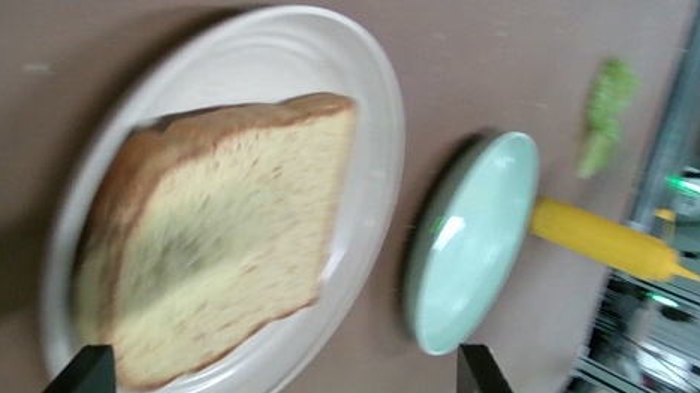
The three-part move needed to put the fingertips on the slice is 1.5 in to the left, 0.5 in up and 2.7 in forward.
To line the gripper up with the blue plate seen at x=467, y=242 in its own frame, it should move 5.5 in to the right and 2.6 in down.
